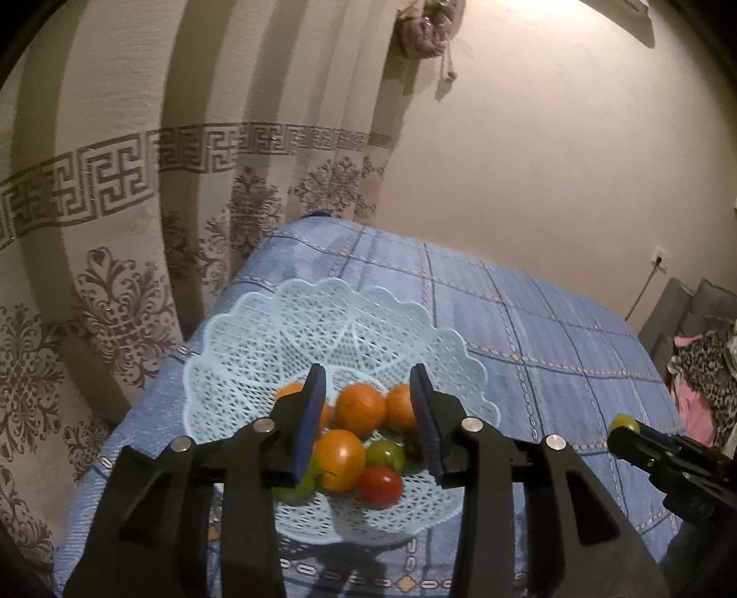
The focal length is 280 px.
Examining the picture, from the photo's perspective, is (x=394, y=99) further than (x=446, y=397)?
Yes

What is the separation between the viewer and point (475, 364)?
0.715ft

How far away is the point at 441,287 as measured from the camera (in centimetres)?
40.9

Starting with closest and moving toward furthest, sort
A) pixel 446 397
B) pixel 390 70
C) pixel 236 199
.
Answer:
pixel 446 397 → pixel 236 199 → pixel 390 70

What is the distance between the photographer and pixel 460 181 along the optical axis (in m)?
1.036

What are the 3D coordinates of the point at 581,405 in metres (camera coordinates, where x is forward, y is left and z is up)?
(0.268, -0.277, -0.134)

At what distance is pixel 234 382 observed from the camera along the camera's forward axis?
190 mm

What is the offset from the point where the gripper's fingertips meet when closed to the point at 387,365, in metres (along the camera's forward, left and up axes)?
(0.127, -0.020, -0.024)

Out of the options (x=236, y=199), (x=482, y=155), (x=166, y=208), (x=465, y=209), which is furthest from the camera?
(x=465, y=209)

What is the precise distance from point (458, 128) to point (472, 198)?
301 millimetres

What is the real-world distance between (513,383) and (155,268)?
373mm

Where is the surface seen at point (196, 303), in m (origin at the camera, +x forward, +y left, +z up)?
(0.291, 0.199, -0.002)

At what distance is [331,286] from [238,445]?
20.2cm

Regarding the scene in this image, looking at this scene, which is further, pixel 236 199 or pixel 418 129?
pixel 418 129

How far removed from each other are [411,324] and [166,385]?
22.6 cm

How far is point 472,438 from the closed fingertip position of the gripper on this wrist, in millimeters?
68

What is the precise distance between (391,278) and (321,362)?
0.184 m

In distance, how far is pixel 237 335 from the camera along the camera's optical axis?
20.6cm

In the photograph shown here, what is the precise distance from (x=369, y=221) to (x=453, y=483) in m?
1.180

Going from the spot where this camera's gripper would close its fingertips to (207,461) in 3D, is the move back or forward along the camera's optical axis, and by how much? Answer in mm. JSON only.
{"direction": "back", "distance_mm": 68}

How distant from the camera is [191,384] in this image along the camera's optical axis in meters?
0.146

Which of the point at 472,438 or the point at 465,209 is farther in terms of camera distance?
the point at 465,209

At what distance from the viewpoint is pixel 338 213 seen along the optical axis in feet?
2.417

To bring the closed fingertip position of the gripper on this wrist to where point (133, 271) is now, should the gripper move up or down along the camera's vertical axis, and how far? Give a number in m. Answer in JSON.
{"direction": "up", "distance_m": 0.057}

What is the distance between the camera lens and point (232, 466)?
0.190 ft

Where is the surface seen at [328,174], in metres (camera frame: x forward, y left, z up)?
(0.587, 0.084, 0.288)

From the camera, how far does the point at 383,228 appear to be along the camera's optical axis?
1212 mm
